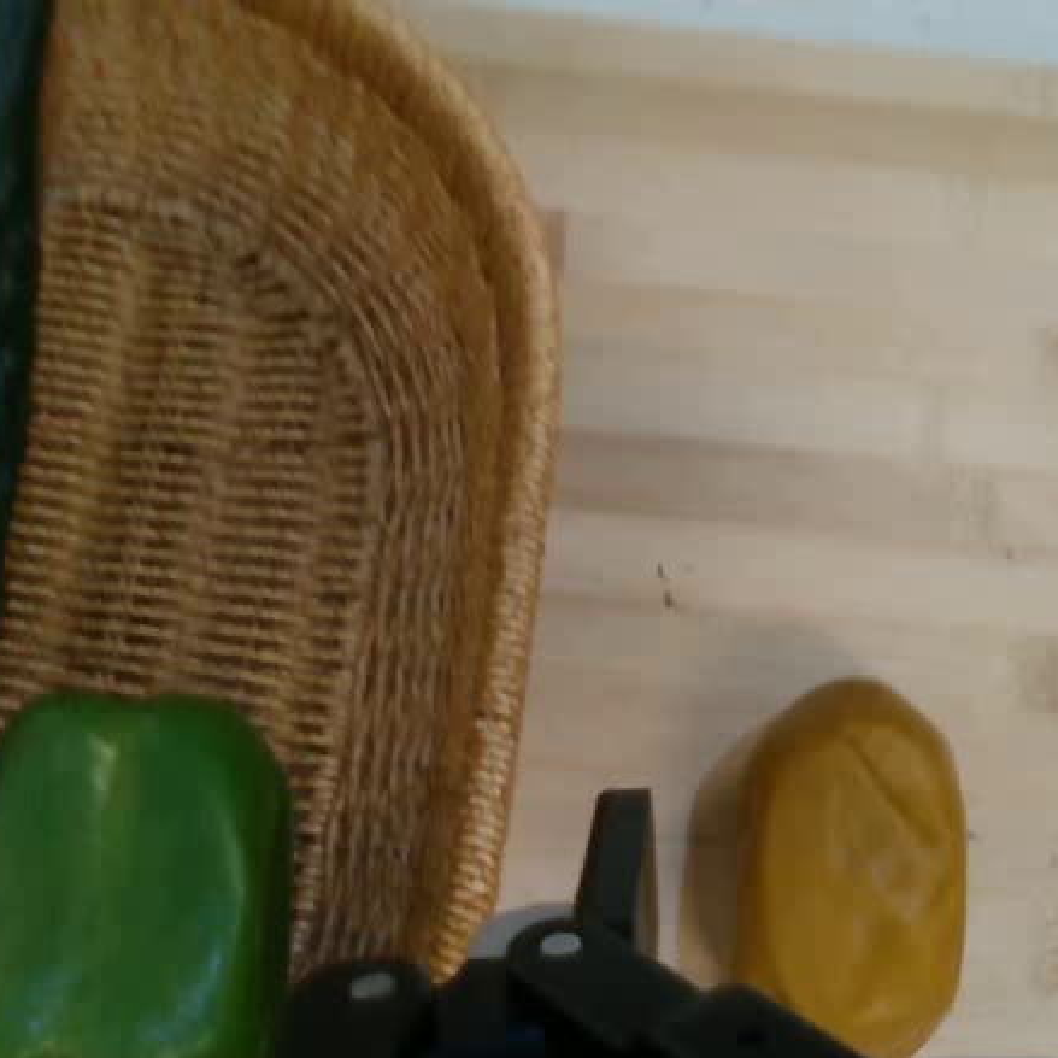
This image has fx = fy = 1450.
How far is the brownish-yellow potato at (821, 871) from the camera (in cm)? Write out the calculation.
Actual size ≈ 4.9 cm
Endpoints: (741, 869), (965, 876)
Apparent size = √((965 - 741)² + (876 - 869)²) = 224 px
Depth = focal length × actual size / apparent size = 1450 × 4.9 / 224 = 31.7 cm
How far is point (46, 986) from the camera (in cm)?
28.0
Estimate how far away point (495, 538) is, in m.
0.315
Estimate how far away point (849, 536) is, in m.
0.396
